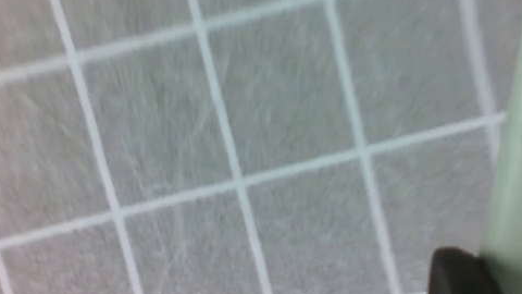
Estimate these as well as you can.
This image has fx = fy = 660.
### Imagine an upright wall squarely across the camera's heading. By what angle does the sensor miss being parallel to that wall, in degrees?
roughly 82°

